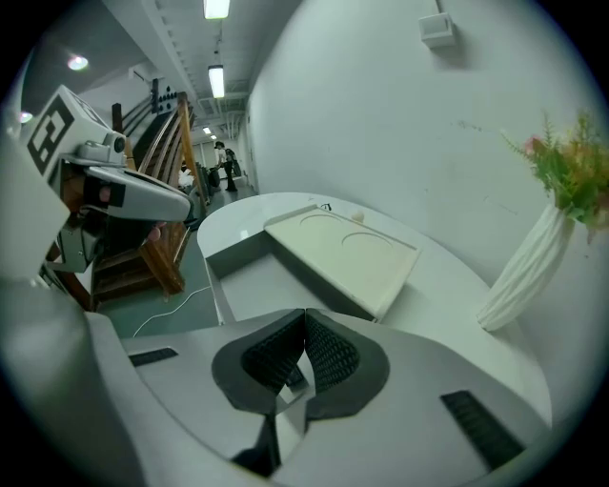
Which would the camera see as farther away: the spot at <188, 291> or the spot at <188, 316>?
spot at <188, 291>
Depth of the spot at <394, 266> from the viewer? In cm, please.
16.9
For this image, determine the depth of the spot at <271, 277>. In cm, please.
25.2
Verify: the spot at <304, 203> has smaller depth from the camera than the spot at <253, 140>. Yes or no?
yes
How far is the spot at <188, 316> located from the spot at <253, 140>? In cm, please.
296.7
